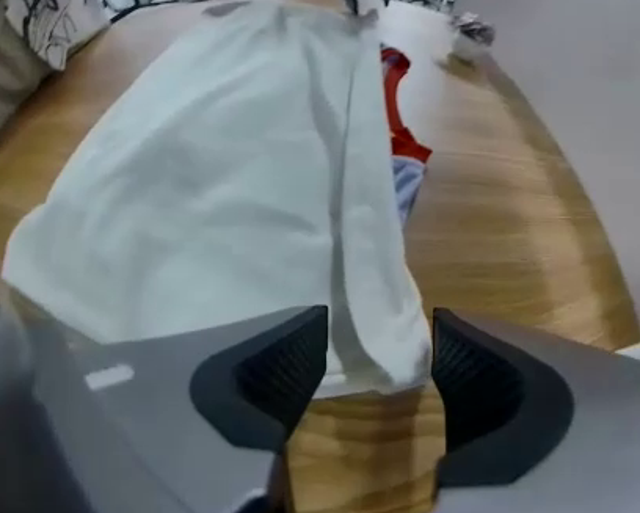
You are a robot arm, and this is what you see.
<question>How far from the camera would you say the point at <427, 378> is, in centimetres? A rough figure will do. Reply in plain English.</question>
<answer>From the lens, the point at <427, 378> is about 11 centimetres away.</answer>
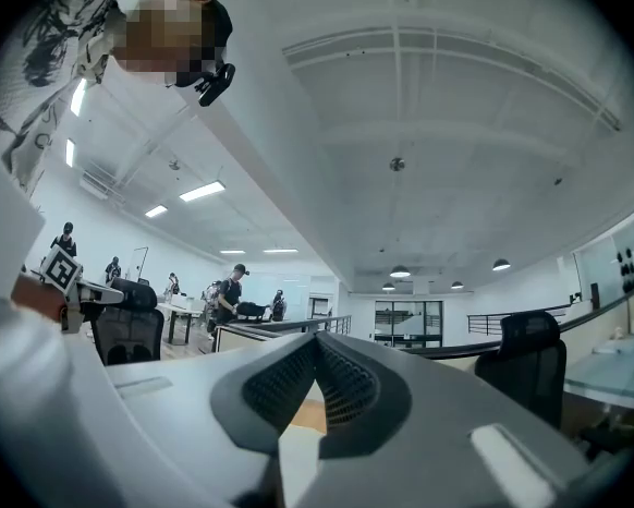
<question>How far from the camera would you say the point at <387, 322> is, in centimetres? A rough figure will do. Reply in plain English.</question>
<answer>From the lens, the point at <387, 322> is about 594 centimetres away.</answer>
